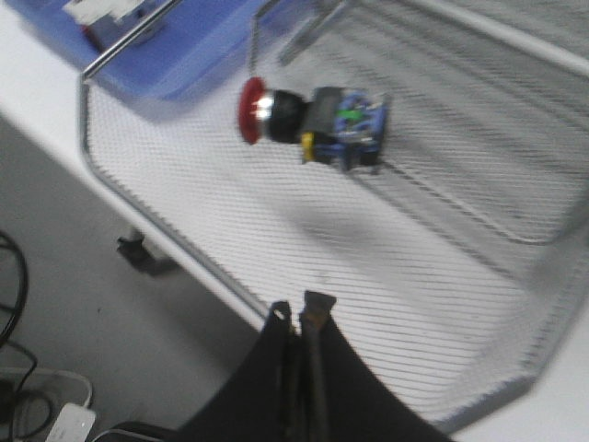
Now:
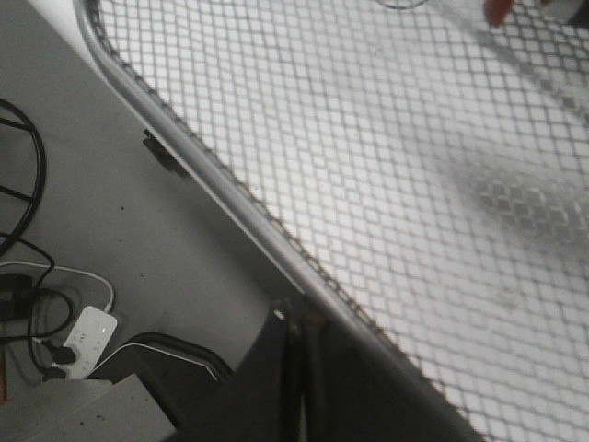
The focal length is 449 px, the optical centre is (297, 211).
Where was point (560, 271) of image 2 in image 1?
[348, 260]
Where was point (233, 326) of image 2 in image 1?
hidden
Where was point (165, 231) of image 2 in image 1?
[138, 326]
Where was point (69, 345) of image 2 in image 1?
out of view
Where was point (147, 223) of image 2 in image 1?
[122, 320]
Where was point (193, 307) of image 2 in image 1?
[166, 394]
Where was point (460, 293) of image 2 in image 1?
[299, 277]
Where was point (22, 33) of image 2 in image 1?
[9, 168]
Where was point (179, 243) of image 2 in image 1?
[151, 335]
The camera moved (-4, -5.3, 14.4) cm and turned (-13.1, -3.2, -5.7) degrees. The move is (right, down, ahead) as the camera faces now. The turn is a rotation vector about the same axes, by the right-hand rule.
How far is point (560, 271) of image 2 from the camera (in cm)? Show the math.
In image 1: (348, 260)
Lens distortion: small
Without the rotation = (348, 260) rotated by (13.1, 3.2, 5.7) degrees = (374, 163)
Parallax in x = 374 - 560 = -186 px
Pixels from centre = 374 - 297 = 77 px
Depth = (focal length × move right - pixels from centre × move ahead) / parallax = (449 × (-4) - 77 × 14.4) / (-186) = (-1796 - 1108.8) / (-186) = -2904.8 / (-186) = 15.6 cm
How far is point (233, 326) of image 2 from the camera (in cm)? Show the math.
In image 1: hidden, so can't triangulate
Depth ≈ 83.0 cm
